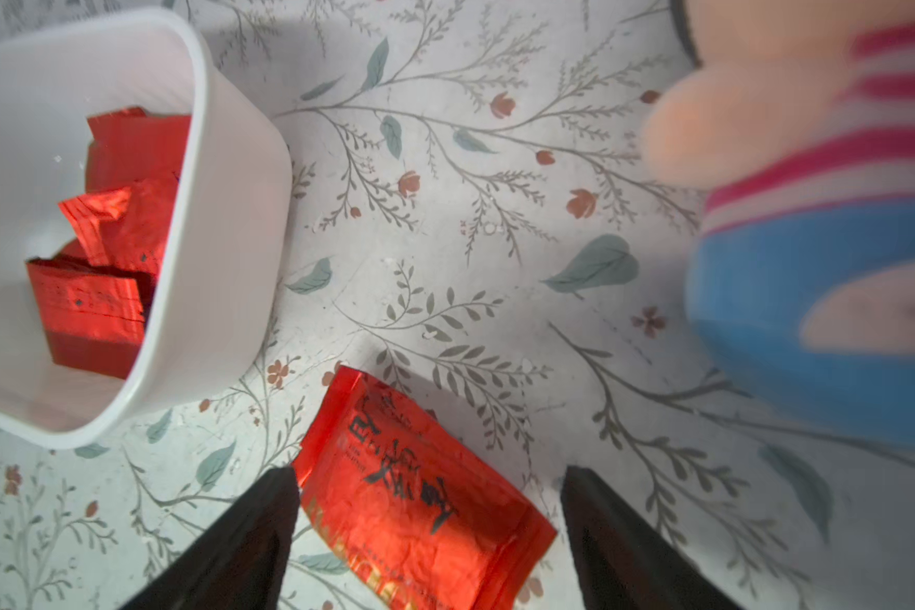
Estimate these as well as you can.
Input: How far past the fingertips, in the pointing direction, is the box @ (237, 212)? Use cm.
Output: 8.2 cm
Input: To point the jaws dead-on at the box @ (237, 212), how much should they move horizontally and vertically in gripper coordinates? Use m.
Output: left 0.082 m, up 0.050 m
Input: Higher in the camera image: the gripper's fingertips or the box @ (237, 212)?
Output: the box @ (237, 212)
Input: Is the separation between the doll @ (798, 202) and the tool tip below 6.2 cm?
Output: nope
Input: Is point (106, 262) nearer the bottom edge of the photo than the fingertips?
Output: nope
